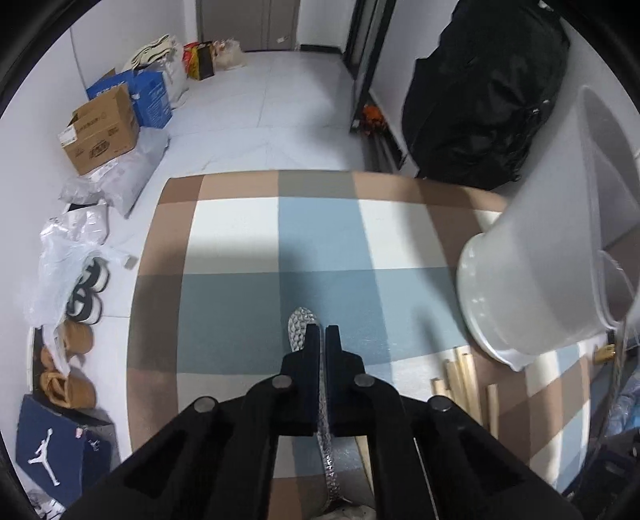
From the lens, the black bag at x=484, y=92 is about 22 cm away.
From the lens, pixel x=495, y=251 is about 12 cm away.
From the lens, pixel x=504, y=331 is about 12 cm away.
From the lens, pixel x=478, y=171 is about 32 cm away.
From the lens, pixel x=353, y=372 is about 8 cm away.
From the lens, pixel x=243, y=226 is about 16 cm away.
